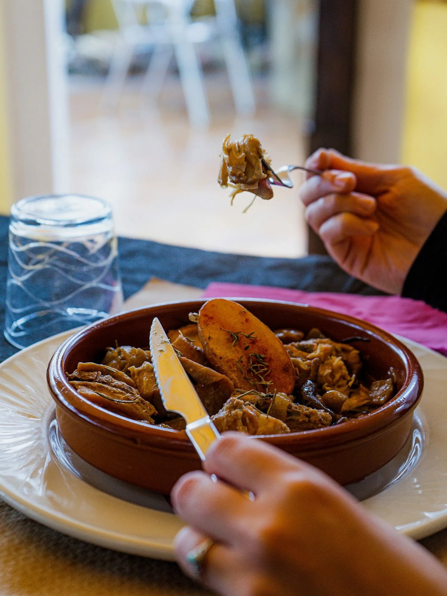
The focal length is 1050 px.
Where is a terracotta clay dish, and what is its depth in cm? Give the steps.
Location: (175, 447)
Endpoints: (56, 403), (419, 397)
Size in the image = √((419 − 56)² + (403 − 397)²) = 363 px
True size ≈ 15.6 cm
Distance from the camera = focal length × true size / size in the image = 1050 × 15.6 / 363 = 45.1 cm
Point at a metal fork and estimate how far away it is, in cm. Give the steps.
Location: (285, 174)
Endpoints: (263, 167), (321, 174)
Size in the image = √((321 − 263)² + (174 − 167)²) = 58 px
True size ≈ 3.4 cm
Distance from the camera = focal length × true size / size in the image = 1050 × 3.4 / 58 = 61.6 cm
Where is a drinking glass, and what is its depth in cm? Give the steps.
Location: (60, 266)
Endpoints: (38, 340), (78, 196)
Size in the image = √((78 − 38)² + (340 − 196)²) = 149 px
True size ≈ 9.4 cm
Distance from the camera = focal length × true size / size in the image = 1050 × 9.4 / 149 = 66.2 cm
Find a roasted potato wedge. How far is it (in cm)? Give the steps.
Location: (243, 348)
Endpoints: (202, 307), (290, 392)
Size in the image = √((290 − 202)² + (392 − 307)²) = 122 px
True size ≈ 5.9 cm
Distance from the camera = focal length × true size / size in the image = 1050 × 5.9 / 122 = 50.8 cm
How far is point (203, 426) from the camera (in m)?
0.412
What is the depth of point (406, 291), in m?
0.703
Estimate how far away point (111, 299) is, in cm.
67.7
